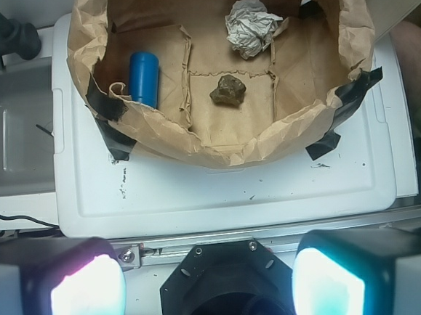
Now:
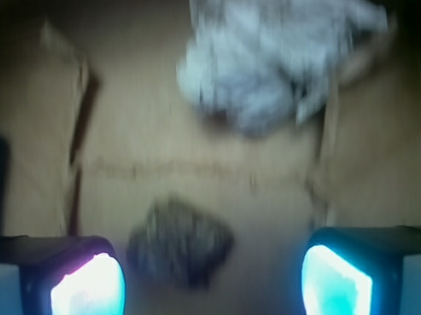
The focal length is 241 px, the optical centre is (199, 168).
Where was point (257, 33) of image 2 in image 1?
[249, 26]
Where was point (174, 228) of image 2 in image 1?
[229, 82]
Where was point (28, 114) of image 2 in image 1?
[167, 56]
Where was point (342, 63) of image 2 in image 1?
[272, 31]
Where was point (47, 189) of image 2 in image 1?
[178, 82]
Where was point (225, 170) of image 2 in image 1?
[240, 71]
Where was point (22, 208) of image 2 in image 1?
[168, 90]
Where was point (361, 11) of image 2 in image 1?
[275, 16]
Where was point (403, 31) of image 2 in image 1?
[298, 20]
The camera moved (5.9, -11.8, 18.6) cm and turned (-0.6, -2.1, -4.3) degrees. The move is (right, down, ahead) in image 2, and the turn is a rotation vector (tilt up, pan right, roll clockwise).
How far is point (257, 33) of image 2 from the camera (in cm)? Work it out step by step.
Match in image 1: (249, 26)
Lens distortion: too large to triangulate
Depth ≈ 6.4 cm
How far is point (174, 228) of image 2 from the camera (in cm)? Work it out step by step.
Match in image 1: (229, 82)
Lens distortion: small
With the camera's turn undone = (229, 82) rotated by (0.6, 2.1, 4.3) degrees = (245, 81)
Shift in y = 81 - 228 = -147 px
Pixels from centre = 81 - 168 = -87 px
Depth = (focal length × move down - pixels from centre × move ahead) / shift = (241 × (-11.8) - (-87) × 18.6) / (-147) = (-2843.8 - (-1618.2)) / (-147) = -1225.6 / (-147) = 8.3 cm
